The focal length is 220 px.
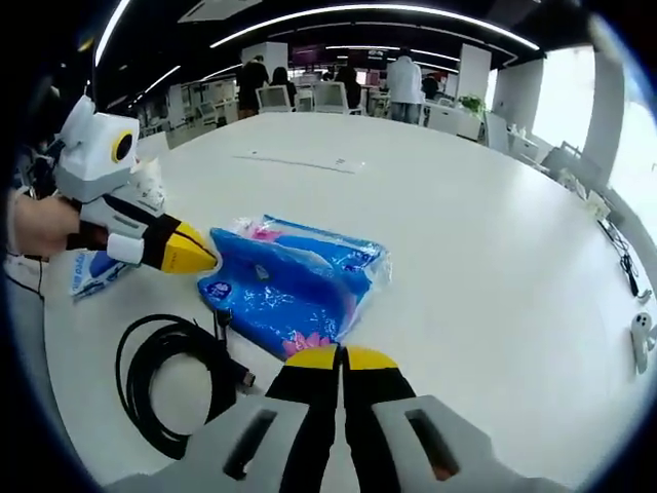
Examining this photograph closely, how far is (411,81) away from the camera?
5.696ft

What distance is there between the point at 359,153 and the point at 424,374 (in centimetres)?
39.6

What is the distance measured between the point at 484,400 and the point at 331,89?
8.560 ft

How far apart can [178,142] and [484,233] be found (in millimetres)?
5326

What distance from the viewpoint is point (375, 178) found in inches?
12.50

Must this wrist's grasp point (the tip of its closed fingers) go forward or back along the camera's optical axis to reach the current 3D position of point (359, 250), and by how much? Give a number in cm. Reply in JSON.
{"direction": "forward", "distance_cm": 3.6}

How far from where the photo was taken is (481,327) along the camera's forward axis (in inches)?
5.49

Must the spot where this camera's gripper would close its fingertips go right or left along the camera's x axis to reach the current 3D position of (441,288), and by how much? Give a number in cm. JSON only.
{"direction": "right", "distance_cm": 7.8}

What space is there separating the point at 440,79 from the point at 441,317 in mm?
5696

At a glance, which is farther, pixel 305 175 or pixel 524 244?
pixel 305 175

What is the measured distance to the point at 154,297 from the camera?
0.149m

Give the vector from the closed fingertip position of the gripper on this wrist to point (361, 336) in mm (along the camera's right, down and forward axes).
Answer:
(5, 4, 12)

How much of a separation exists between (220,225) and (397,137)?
1.695ft

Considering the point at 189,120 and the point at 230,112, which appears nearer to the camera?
the point at 230,112

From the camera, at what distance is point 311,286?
5.60 inches

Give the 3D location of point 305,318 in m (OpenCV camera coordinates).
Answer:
(-0.021, 0.044, 0.133)

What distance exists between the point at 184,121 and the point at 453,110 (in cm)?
587.7

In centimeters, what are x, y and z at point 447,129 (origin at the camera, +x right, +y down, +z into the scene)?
(138.6, -151.8, 219.1)

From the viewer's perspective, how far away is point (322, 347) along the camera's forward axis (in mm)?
103

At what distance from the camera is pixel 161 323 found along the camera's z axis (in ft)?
0.433

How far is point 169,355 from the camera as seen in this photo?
0.355 ft

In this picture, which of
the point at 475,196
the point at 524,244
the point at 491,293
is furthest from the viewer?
the point at 475,196

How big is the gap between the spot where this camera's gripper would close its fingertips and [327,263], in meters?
0.053

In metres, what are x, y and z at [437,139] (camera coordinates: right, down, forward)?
(0.323, -0.356, 0.581)

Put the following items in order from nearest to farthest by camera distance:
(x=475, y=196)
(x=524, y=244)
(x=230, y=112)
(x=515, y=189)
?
(x=524, y=244) → (x=475, y=196) → (x=515, y=189) → (x=230, y=112)

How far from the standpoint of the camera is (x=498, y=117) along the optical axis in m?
0.795

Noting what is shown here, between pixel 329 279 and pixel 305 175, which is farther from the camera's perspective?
pixel 305 175
